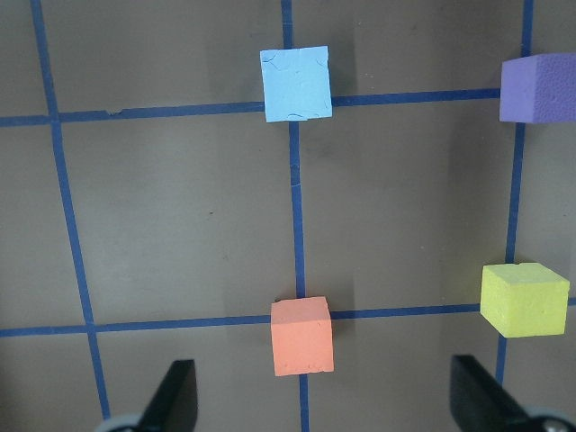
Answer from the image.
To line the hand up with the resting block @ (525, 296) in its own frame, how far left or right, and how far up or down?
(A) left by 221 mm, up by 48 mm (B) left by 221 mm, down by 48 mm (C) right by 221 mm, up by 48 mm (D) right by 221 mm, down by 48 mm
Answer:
(D) right by 221 mm, down by 48 mm
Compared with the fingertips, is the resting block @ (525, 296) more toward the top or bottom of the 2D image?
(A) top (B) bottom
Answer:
(A) top
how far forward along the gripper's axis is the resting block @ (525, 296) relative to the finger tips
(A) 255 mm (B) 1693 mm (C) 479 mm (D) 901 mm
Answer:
(A) 255 mm
